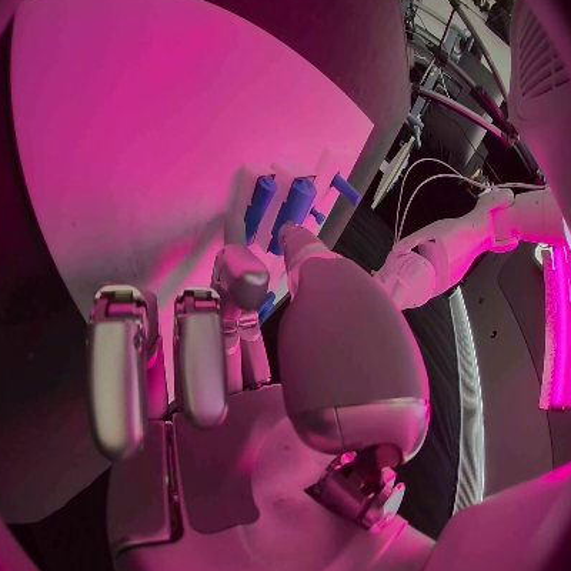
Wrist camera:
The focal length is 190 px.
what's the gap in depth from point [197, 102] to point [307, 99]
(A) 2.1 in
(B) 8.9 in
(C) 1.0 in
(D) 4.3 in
A
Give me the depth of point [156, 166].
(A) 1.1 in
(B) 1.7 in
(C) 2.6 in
C
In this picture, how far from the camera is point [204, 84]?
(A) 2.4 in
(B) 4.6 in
A
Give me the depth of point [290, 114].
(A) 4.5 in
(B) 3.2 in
A
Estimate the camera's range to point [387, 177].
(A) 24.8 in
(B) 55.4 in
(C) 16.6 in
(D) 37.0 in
B
